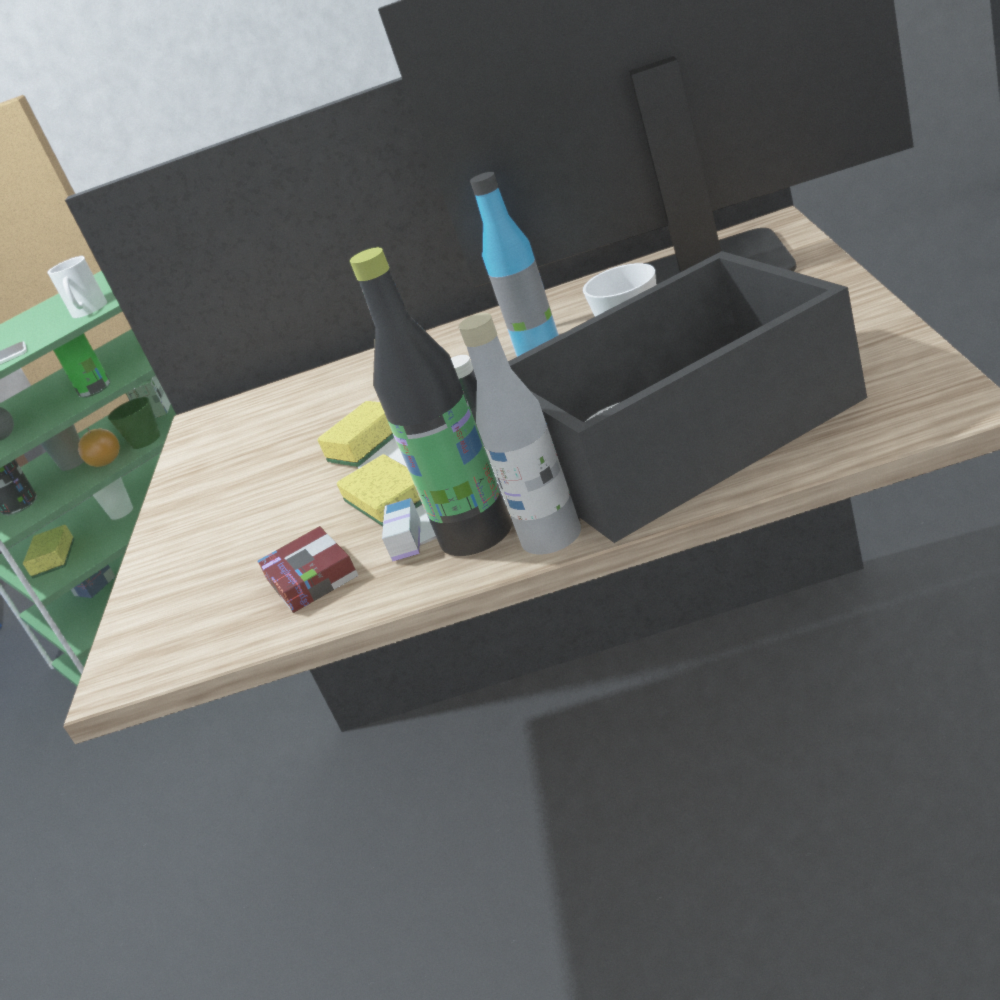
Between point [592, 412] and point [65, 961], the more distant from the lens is point [65, 961].
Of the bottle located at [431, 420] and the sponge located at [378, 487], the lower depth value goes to the bottle.
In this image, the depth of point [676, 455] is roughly 3.5 feet.
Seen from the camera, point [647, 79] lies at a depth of 4.5 feet.
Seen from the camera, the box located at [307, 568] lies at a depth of 3.8 feet.
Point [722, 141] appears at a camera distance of 4.7 feet.
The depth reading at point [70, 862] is 6.6 feet.
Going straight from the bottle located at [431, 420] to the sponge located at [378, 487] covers 0.7 feet.
